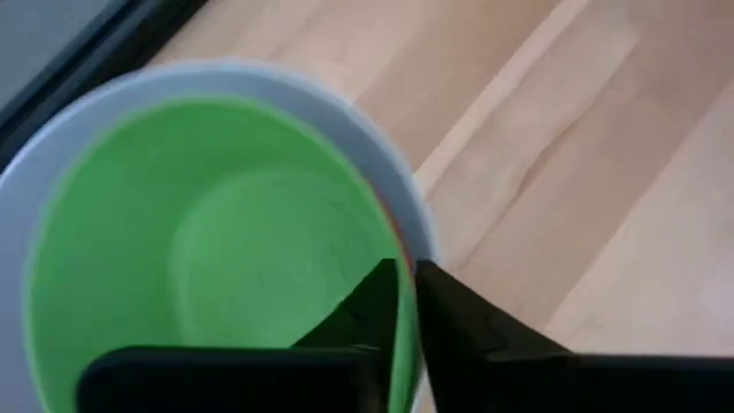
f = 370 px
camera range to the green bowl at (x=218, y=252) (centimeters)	13.2
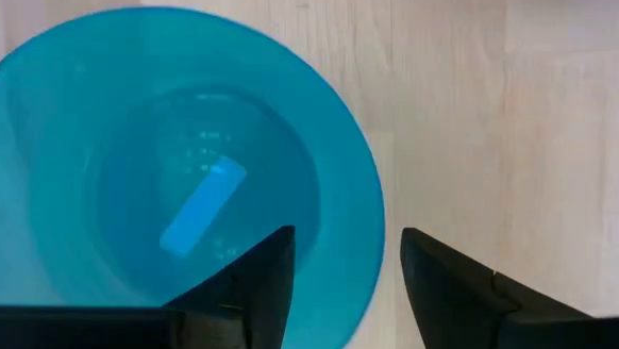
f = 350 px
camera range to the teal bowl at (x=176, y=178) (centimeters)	13.7
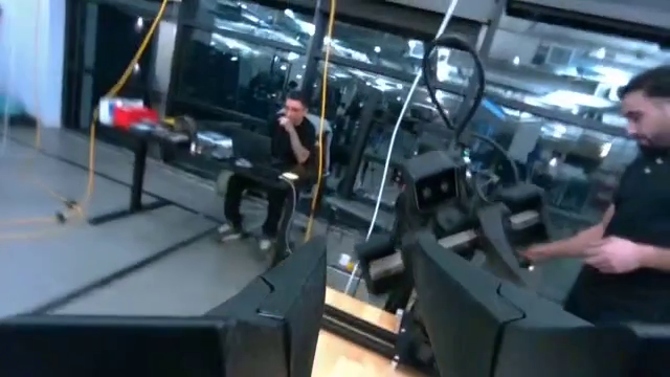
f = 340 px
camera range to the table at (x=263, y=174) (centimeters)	210.5
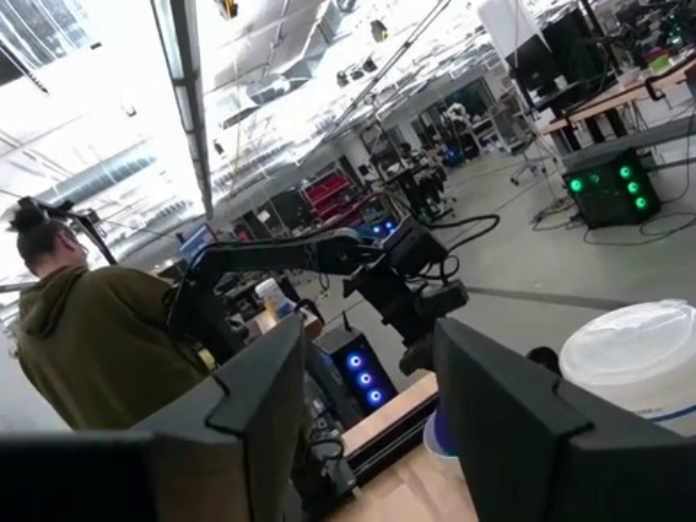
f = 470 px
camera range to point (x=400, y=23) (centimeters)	487.1
